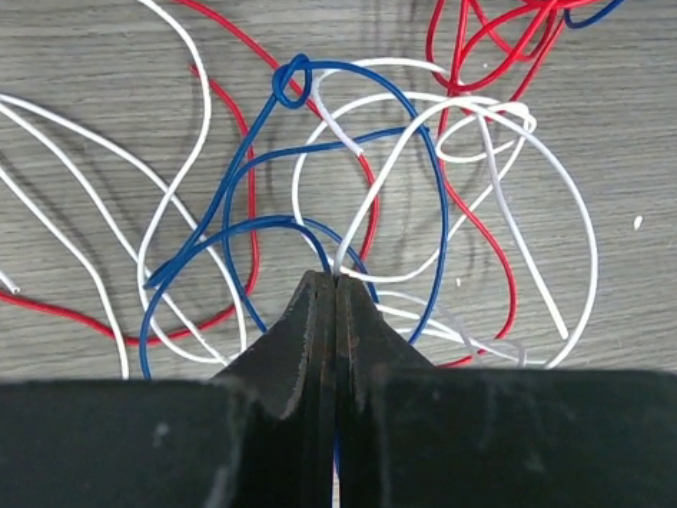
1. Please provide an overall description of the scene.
Several thin, flexible strands in red, white and blue lie loosely tangled on a grey surface with a wood-grain pattern. A dark gripper extends into the view from the bottom, with its jaws over the strands. A few small white specks are also visible on the surface at the right.
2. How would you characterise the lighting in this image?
Fairly even and adequately bright.
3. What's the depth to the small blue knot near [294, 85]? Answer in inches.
6.6 inches
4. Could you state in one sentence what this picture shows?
The picture shows a dark gripper positioned over a tangle of coloured wire-like strands on a grey wood-grain surface.
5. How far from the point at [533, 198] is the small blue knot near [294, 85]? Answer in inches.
3.9 inches
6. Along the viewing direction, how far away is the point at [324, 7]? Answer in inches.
6.5 inches
